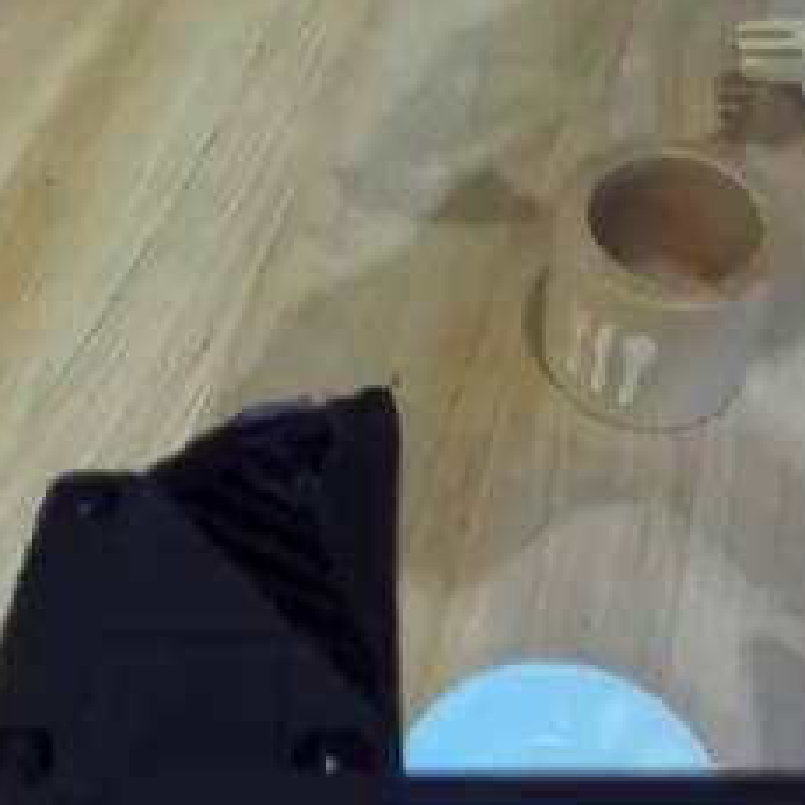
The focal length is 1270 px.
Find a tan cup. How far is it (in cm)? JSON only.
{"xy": [663, 232], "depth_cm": 34.9}
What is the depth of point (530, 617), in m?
0.323
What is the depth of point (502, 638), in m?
0.319
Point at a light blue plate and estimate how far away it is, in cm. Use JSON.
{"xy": [544, 715], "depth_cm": 30.0}
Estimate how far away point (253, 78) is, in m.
0.437
